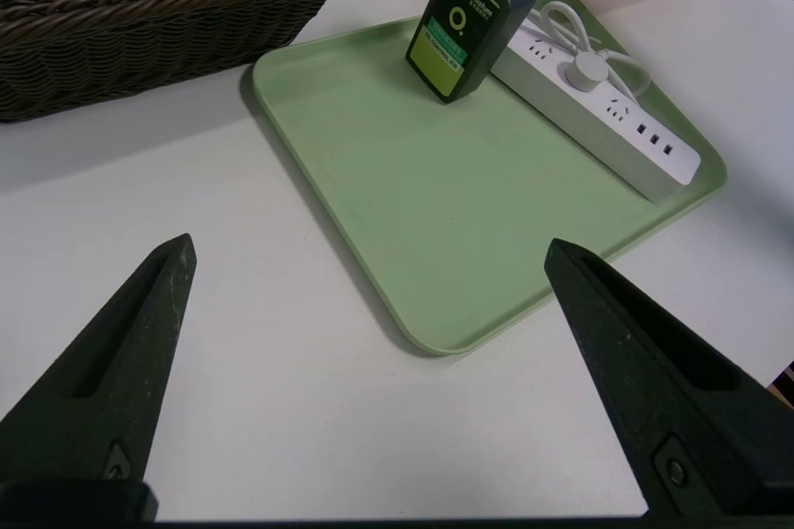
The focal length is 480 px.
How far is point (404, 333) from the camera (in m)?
0.304
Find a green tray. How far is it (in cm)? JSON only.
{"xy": [455, 182], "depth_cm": 36.9}
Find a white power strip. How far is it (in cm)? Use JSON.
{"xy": [645, 153], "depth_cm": 38.7}
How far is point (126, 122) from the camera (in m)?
0.330
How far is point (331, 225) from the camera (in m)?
0.332
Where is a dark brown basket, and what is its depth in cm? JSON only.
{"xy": [33, 57], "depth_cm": 25.5}
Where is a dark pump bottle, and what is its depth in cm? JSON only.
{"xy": [468, 28], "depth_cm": 34.3}
